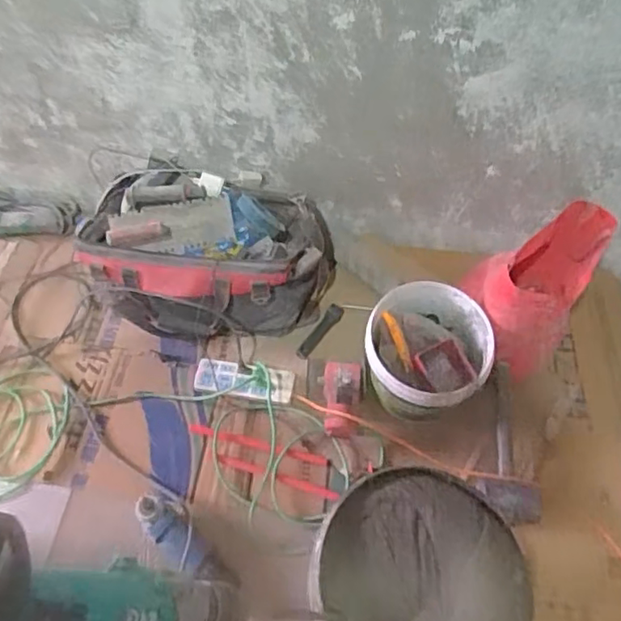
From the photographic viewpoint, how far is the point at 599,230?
122.2 centimetres

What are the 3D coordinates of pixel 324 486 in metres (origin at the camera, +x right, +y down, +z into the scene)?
(0.027, 0.348, 1.253)

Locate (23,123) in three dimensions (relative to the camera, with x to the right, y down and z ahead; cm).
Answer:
(-67.8, -44.3, 131.0)

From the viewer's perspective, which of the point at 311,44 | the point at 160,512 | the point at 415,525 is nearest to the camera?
the point at 415,525

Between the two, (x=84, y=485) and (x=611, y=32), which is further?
(x=84, y=485)

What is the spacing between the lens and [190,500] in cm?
126.3

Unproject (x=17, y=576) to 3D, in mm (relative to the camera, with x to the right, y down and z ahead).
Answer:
(-229, 203, 483)

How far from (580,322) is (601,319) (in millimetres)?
56

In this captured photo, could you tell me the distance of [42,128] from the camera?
1.321 m

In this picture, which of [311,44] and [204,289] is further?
[204,289]

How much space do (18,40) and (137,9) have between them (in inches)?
11.18

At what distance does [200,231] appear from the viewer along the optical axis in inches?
50.05

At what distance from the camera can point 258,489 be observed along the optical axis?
1263 millimetres

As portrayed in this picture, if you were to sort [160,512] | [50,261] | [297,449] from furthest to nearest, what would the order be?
1. [50,261]
2. [297,449]
3. [160,512]

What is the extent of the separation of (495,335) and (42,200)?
119.1 cm

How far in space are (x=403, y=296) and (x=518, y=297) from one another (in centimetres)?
23.3

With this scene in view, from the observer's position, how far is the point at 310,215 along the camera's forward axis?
1314 mm

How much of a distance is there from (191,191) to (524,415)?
87.9 cm

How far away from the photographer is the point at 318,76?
3.688ft

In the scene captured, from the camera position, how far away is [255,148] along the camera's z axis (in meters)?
1.321

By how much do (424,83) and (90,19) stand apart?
26.16 inches

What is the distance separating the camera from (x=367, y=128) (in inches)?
48.18
